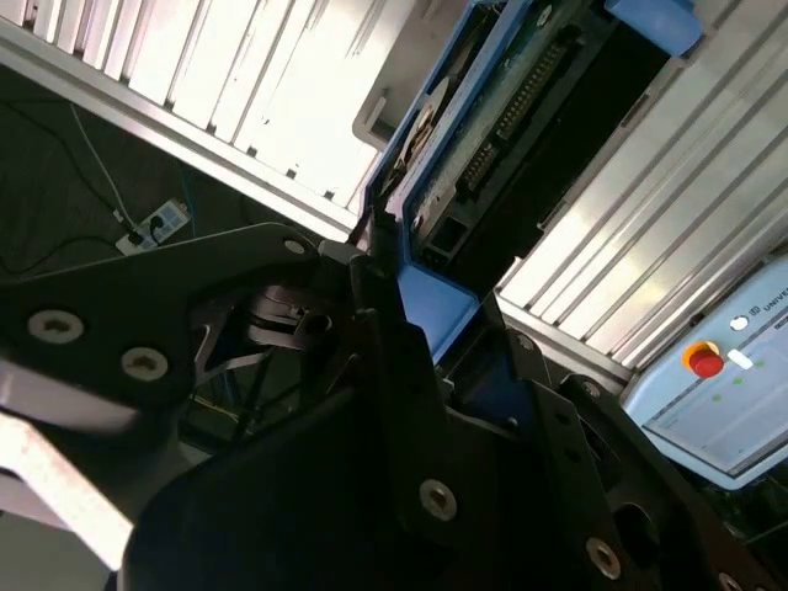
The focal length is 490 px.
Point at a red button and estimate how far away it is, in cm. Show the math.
Pixel: (704, 360)
Edges: (695, 352), (717, 374)
Span in the image = √((717 - 695)² + (374 - 352)²) = 31 px
Actual span ≈ 3.0 cm
Distance = focal length × actual span / span in the image = 490 × 3.0 / 31 = 47.4 cm
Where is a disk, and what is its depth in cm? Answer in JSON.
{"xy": [530, 111], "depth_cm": 10.5}
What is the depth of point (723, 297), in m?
0.50
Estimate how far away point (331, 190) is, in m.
0.47
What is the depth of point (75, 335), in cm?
6.4
